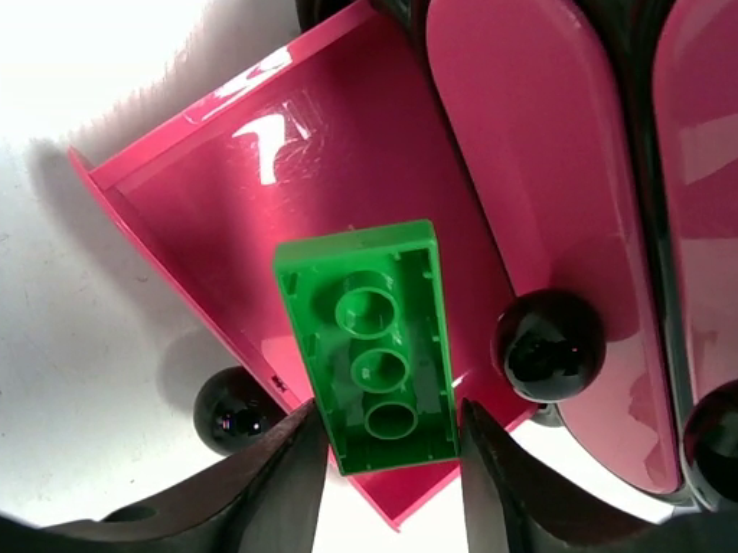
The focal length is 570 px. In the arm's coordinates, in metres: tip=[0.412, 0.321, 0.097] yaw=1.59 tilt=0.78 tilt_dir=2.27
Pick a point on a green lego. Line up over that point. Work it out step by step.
Green lego: pixel (361, 290)
Going straight down, the gripper lands at: (393, 411)
Gap right in the picture ≈ -0.019 m
Gap up in the picture ≈ 0.042 m
Picture right, in the arm's axes = (cos(yaw), sin(yaw)) = (cos(1.59), sin(1.59)) = (-0.019, 1.000)
Picture up, in the arm's axes = (-sin(yaw), cos(yaw)) = (-1.000, -0.019)
Move = gap right * picture right + gap up * picture up = -0.019 * (-0.019, 1.000) + 0.042 * (-1.000, -0.019) = (-0.042, -0.020) m
Goal = tip + move = (0.412, 0.321) + (-0.042, -0.020) = (0.370, 0.301) m
Distance to move = sqrt((-0.042)^2 + (-0.020)^2) = 0.047 m
Lined up before moving (within 0.02 m)? 0.047 >= 0.02, so no
